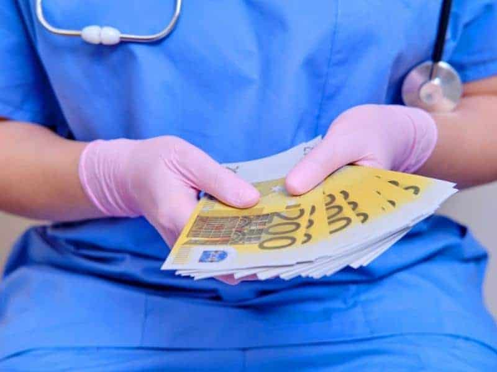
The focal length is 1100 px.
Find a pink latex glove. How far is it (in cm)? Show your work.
Location: (158, 181)
Endpoints: (79, 167), (256, 201)
Span in the image = √((256 - 79)² + (201 - 167)²) = 180 px
True span ≈ 13.0 cm
Depth = focal length · true span / span in the image = 1100 · 13.0 / 180 = 79.4 cm
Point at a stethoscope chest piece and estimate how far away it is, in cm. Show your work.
Location: (432, 87)
Endpoints: (402, 88), (461, 87)
Span in the image = √((461 - 402)² + (88 - 87)²) = 59 px
True span ≈ 4.9 cm
Depth = focal length · true span / span in the image = 1100 · 4.9 / 59 = 91.4 cm
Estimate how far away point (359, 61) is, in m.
0.861
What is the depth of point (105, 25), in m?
0.826
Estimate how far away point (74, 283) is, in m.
0.869
